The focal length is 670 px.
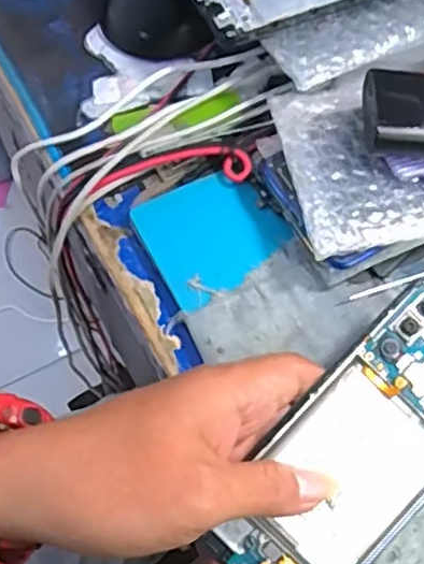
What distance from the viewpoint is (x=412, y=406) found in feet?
0.94

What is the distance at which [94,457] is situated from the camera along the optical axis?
0.24 meters

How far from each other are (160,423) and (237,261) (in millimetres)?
120

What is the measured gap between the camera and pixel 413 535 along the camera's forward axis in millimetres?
288

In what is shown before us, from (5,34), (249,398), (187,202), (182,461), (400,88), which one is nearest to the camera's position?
(182,461)

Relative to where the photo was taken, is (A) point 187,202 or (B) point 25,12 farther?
(B) point 25,12

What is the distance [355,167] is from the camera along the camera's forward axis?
0.33 m

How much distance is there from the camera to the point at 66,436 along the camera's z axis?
25.5cm

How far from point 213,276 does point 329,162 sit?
0.268ft

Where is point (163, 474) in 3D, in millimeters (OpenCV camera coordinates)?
(-18, 70, 238)

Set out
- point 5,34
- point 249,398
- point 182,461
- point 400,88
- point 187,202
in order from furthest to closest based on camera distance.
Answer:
point 5,34 > point 187,202 > point 400,88 > point 249,398 > point 182,461

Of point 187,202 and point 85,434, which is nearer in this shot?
point 85,434

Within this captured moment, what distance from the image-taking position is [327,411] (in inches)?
11.25

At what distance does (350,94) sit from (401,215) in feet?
0.24

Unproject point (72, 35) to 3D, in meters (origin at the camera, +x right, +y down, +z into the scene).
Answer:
(-0.083, -0.147, 0.418)

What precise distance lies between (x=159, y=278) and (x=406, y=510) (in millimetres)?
169

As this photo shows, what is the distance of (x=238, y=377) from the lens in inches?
10.70

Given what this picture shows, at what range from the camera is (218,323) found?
0.33 metres

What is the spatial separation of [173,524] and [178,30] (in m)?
0.29

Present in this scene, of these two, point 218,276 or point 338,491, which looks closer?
point 338,491

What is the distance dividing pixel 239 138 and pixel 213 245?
6.5cm

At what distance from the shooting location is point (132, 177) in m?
0.37

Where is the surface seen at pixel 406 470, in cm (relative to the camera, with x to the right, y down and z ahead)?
(8.5, 8.3, 28.2)
